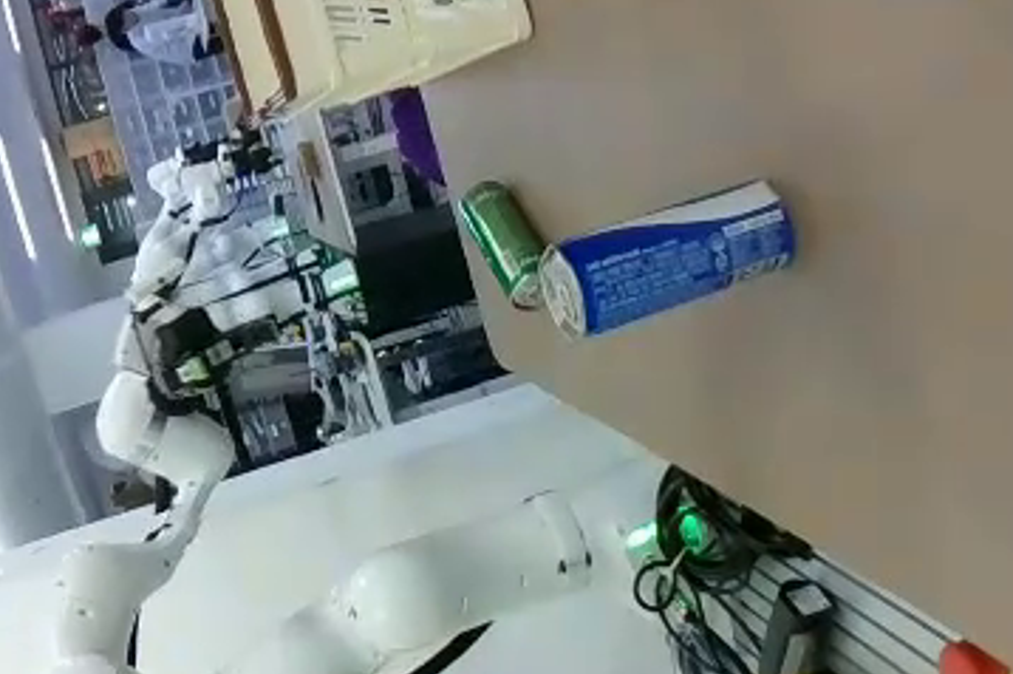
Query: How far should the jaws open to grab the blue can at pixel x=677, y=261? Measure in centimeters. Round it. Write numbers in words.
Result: five centimetres
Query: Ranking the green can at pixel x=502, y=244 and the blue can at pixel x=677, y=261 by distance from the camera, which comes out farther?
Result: the green can
